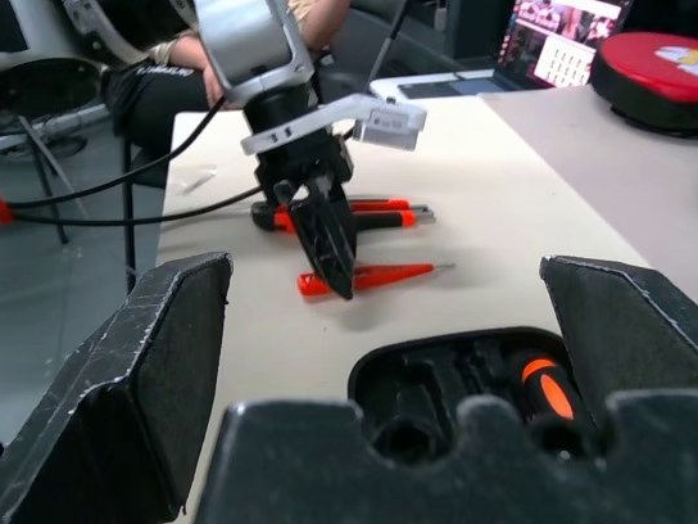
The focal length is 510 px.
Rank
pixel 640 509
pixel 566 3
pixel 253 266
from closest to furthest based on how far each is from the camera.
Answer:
pixel 640 509 < pixel 253 266 < pixel 566 3

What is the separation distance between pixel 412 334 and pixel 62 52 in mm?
279

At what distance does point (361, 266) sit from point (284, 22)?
0.17 m

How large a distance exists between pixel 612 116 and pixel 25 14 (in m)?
0.61

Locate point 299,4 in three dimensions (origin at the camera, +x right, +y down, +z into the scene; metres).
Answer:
(-0.116, -0.608, 1.192)

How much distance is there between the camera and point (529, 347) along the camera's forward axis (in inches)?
11.88

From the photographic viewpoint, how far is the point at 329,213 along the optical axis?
0.31 meters

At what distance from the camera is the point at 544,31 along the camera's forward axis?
3.185 feet

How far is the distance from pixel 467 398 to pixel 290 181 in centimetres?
16.5

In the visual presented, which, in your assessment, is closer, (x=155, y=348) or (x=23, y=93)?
(x=155, y=348)

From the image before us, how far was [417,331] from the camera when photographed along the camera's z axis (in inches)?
13.33

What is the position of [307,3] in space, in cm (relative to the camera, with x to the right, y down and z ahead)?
(-9.6, -60.5, 117.9)

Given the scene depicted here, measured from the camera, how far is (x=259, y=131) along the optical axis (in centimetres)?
31.0

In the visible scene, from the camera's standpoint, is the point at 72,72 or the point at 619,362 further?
the point at 72,72

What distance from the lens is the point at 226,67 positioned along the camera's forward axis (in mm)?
294

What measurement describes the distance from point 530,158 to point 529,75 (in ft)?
1.91

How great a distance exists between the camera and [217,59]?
0.956 feet

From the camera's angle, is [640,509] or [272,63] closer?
[640,509]

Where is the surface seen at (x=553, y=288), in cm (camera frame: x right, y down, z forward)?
(4.1, 0.5, 10.1)

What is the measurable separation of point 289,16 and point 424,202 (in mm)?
210

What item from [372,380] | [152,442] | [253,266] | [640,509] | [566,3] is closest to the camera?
[640,509]

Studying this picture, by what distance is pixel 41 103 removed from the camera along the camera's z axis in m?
0.33

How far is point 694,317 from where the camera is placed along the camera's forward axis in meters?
0.07
